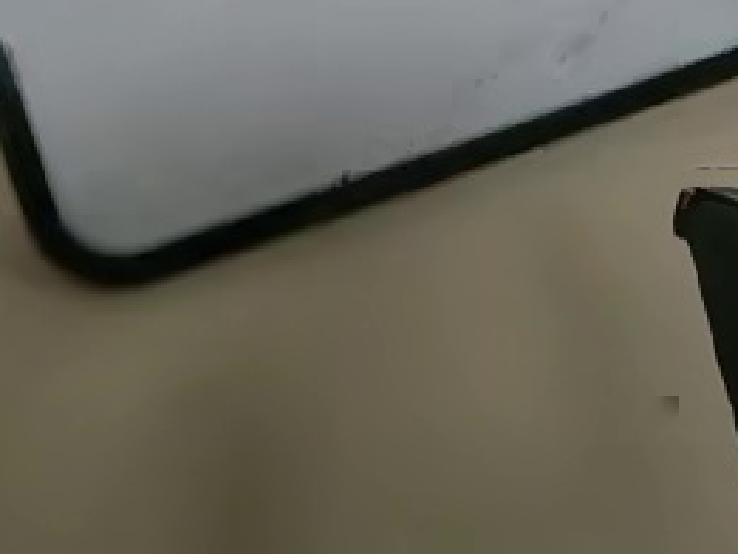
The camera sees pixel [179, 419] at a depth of 14.1 cm.
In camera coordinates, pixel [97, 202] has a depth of 14.5 cm.
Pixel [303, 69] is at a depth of 15.4 cm.
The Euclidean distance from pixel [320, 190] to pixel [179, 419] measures 3.7 cm.
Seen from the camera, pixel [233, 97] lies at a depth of 15.1 cm.
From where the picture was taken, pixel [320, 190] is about 15.5 cm away.
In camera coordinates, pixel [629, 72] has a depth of 17.2 cm.
